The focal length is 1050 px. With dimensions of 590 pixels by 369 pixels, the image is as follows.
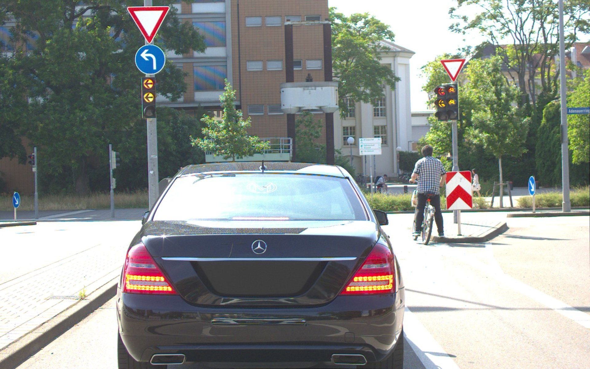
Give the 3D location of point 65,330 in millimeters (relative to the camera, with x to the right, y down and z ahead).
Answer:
(-1984, 1295, 9182)

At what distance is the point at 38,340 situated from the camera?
8440 millimetres

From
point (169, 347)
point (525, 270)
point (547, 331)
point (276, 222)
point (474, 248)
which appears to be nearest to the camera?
point (169, 347)

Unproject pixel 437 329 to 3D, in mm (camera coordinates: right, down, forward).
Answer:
(1341, 1372, 9781)

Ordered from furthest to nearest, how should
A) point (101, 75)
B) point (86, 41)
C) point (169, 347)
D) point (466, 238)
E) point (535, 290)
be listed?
point (101, 75)
point (86, 41)
point (466, 238)
point (535, 290)
point (169, 347)

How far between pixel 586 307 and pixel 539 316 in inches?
38.3

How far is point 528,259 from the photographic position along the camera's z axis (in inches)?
661

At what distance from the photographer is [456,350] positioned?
881 cm

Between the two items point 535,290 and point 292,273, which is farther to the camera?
point 535,290

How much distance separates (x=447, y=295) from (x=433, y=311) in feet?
4.67

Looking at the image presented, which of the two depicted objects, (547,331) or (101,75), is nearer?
(547,331)

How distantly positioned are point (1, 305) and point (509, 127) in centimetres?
3787

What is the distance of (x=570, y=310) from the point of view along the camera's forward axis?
36.7ft

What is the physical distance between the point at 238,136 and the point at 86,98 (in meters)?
15.3

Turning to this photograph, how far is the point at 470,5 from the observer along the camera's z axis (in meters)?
76.1

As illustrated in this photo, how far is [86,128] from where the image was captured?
57723 mm

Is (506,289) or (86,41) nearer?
(506,289)

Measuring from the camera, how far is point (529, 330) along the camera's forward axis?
32.1 feet

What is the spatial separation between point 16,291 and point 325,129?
64407 millimetres

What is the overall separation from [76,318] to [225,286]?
4080 millimetres

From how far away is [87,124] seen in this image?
190 feet

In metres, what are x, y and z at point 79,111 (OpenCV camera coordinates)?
(-11.96, -3.84, 58.98)

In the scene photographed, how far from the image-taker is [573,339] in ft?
30.3
